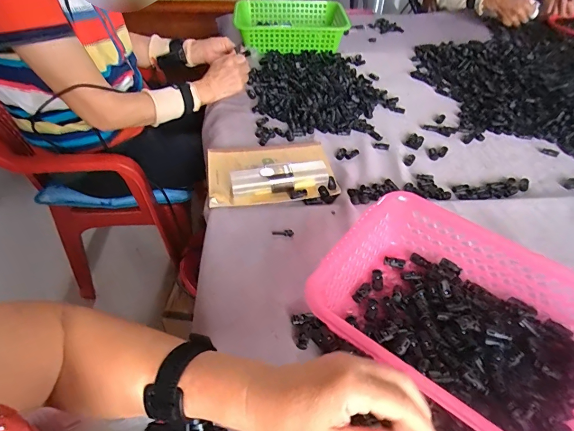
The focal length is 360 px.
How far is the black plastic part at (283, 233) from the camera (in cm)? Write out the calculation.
Endpoints: (272, 231), (294, 233)
Real size ≈ 3.1 cm
Size in the image = √((294 - 272)² + (233 - 231)²) = 22 px
Distance = focal length × real size / size in the image = 360 × 3.1 / 22 = 50.7 cm
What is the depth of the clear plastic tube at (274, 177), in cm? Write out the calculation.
Endpoints: (231, 182), (331, 175)
Real size ≈ 15.8 cm
Size in the image = √((331 - 231)² + (182 - 175)²) = 100 px
Distance = focal length × real size / size in the image = 360 × 15.8 / 100 = 56.9 cm
